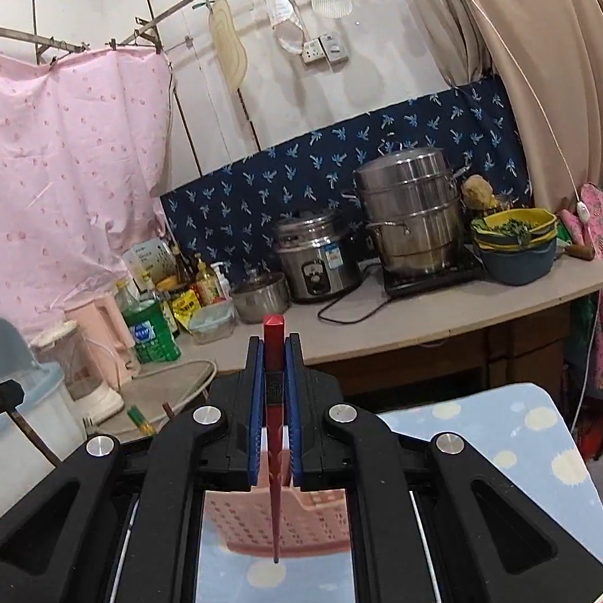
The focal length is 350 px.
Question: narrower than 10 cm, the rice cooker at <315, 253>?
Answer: No

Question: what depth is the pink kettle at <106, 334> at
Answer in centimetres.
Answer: ~80.4 cm

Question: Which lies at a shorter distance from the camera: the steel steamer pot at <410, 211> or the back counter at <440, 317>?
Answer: The back counter

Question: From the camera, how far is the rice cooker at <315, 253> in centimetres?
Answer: ~101.7 cm

